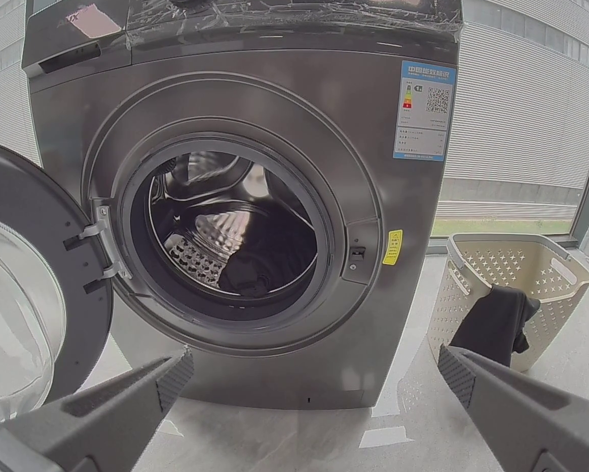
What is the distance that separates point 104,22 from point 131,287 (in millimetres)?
410

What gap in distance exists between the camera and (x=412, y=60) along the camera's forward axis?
0.753 ft

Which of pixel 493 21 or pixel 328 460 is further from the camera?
pixel 493 21

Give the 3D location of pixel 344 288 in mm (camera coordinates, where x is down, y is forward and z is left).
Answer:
(78, 388, -75)

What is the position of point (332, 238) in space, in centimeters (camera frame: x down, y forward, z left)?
(0.3, 34.7, -5.0)

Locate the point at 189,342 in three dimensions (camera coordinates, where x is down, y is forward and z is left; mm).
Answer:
(205, 472, 202)

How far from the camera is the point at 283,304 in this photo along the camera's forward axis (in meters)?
0.44

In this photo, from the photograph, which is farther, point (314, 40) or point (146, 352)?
point (146, 352)

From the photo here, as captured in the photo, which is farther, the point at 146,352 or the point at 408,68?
the point at 146,352

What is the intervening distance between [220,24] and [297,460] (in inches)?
30.04

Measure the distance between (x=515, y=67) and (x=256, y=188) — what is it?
129.8cm

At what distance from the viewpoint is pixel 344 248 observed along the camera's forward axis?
1.177ft

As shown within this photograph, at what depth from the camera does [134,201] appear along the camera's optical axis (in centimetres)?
34.8

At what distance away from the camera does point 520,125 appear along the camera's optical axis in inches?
36.93

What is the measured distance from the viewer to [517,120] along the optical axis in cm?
93.0

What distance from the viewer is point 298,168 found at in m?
0.31

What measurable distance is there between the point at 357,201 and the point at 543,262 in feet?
2.45

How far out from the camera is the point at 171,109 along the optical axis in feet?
0.92

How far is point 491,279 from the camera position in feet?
2.29

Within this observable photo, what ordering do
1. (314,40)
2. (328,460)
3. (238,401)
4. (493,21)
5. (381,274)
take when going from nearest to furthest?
1. (314,40)
2. (381,274)
3. (328,460)
4. (238,401)
5. (493,21)

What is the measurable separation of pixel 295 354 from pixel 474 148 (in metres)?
1.17

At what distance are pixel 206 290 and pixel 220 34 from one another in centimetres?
42.3

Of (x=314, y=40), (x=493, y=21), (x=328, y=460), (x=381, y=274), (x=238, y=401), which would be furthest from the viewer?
(x=493, y=21)
